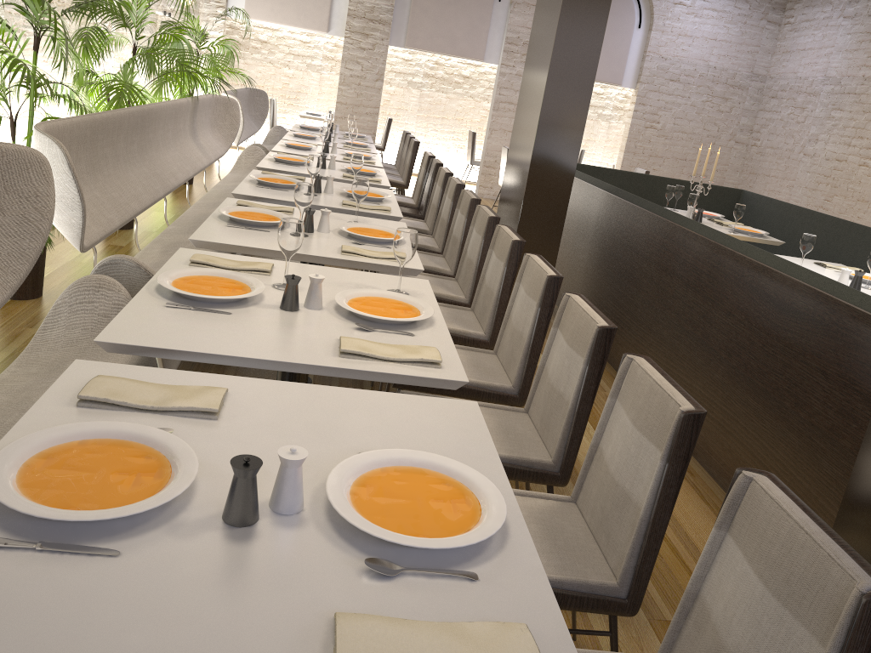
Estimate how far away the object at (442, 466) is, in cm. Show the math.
Endpoints: (326, 480), (505, 517)
Real span ≈ 32.3 cm
Span in pixels = √((505 - 326)² + (517 - 480)²) = 183 px
Focal length ≈ 750 px
Depth = focal length · real span / span in pixels = 750 · 32.3 / 183 = 132.4 cm
